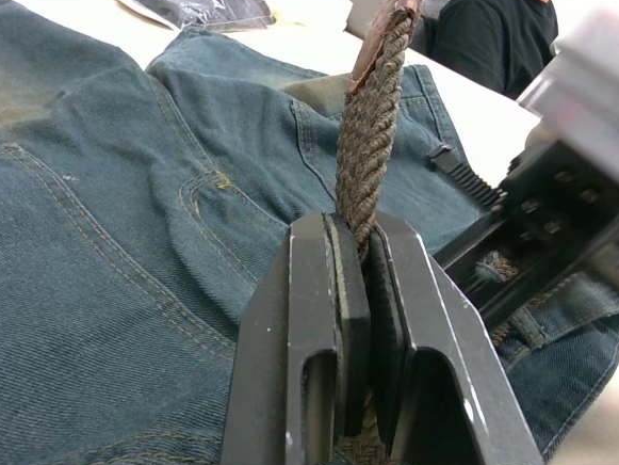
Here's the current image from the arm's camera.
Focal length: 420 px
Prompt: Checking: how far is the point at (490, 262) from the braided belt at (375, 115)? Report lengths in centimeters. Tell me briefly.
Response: About 10.3 cm, straight-line.

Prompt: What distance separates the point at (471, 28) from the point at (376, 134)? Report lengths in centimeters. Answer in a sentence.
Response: I'd say 93.7 cm.

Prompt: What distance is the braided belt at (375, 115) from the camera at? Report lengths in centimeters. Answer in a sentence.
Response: The depth is 8.1 cm.

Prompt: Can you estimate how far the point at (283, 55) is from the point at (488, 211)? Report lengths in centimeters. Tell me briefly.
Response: Roughly 42.3 cm.

